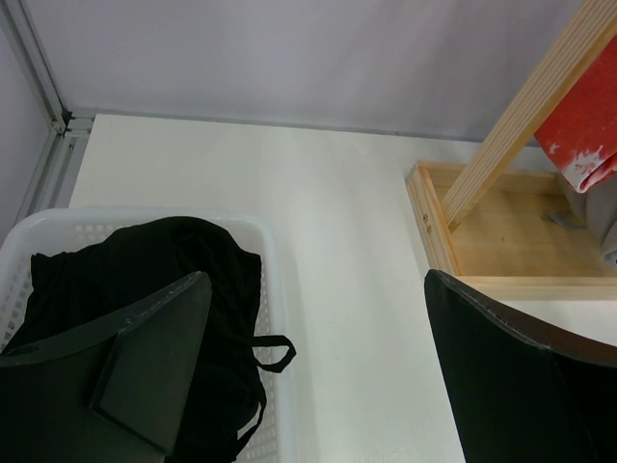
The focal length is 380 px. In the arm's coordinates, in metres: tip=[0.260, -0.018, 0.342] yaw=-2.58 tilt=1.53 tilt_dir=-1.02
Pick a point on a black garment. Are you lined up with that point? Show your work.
Black garment: at (87, 284)
Going straight down, the gripper lands at: (266, 415)
Gap right in the image ≈ -0.168 m
Gap up in the image ≈ 0.087 m
Image right, in the arm's axes = (cos(yaw), sin(yaw)) = (cos(-2.58), sin(-2.58)) = (-0.846, -0.533)
Image up, in the arm's axes = (-sin(yaw), cos(yaw)) = (0.533, -0.846)
Move = gap right · image right + gap up · image up = -0.168 · (-0.846, -0.533) + 0.087 · (0.533, -0.846) = (0.188, 0.016) m
Target = tip + move = (0.260, -0.018) + (0.188, 0.016) = (0.448, -0.002) m
Distance to move = √(0.188² + 0.016²) = 0.189 m
Lined up (within 0.02 m)? 0.189 ≥ 0.02, so no
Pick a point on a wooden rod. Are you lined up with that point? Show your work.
Wooden rod: at (590, 29)
Going straight down, the gripper lands at: (266, 415)
Gap right in the image ≈ 0.252 m
Gap up in the image ≈ 0.284 m
Image right, in the arm's axes = (cos(yaw), sin(yaw)) = (cos(-2.58), sin(-2.58)) = (-0.846, -0.533)
Image up, in the arm's axes = (-sin(yaw), cos(yaw)) = (0.533, -0.846)
Move = gap right · image right + gap up · image up = 0.252 · (-0.846, -0.533) + 0.284 · (0.533, -0.846) = (-0.062, -0.375) m
Target = tip + move = (0.260, -0.018) + (-0.062, -0.375) = (0.198, -0.393) m
Distance to move = √((-0.062)² + (-0.375)²) = 0.380 m
Lined up (within 0.02 m)? 0.380 ≥ 0.02, so no
